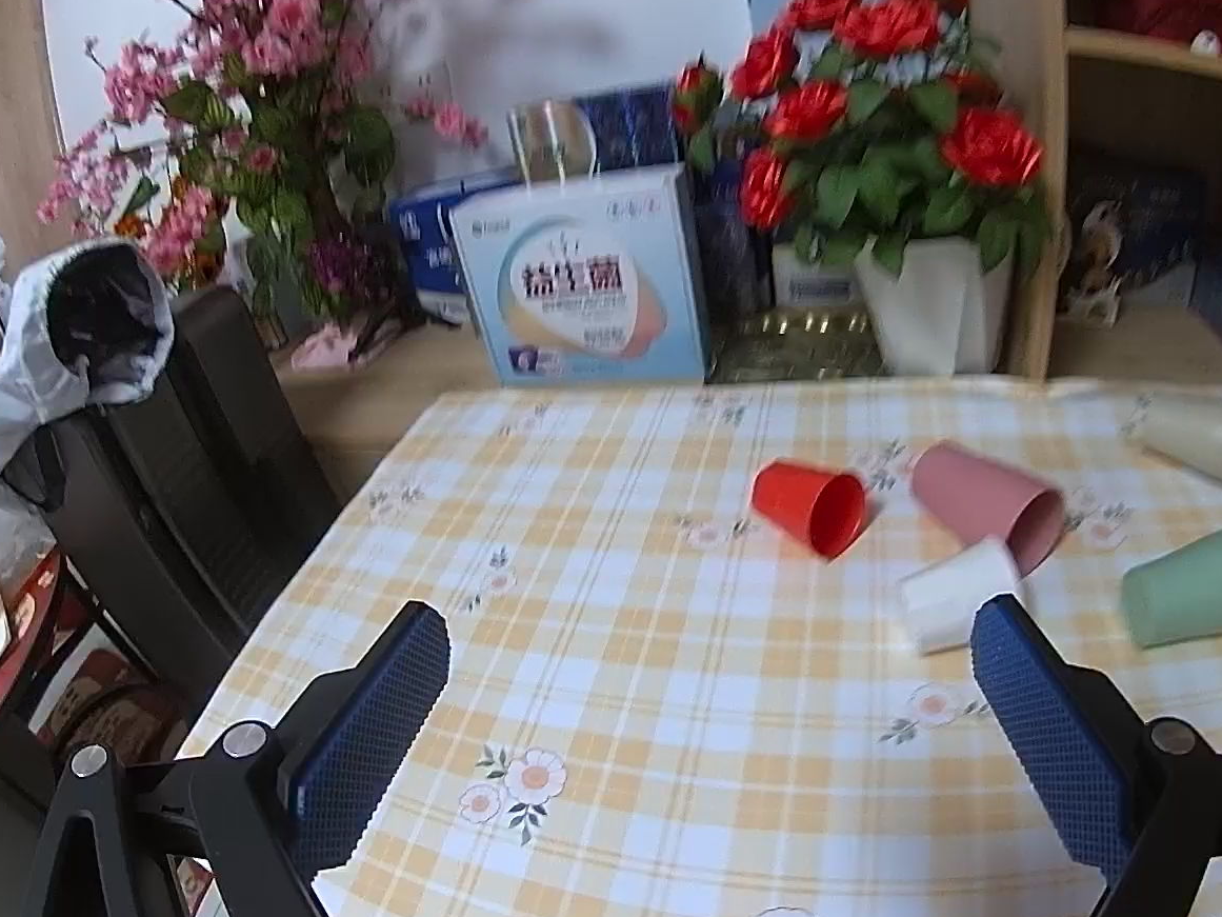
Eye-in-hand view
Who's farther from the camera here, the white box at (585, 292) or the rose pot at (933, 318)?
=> white box
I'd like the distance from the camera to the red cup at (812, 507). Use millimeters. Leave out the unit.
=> 422
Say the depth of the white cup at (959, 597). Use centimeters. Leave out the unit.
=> 35.1
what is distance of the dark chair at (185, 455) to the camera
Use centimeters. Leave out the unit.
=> 56.1
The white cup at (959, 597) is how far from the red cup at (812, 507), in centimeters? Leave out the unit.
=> 11.6
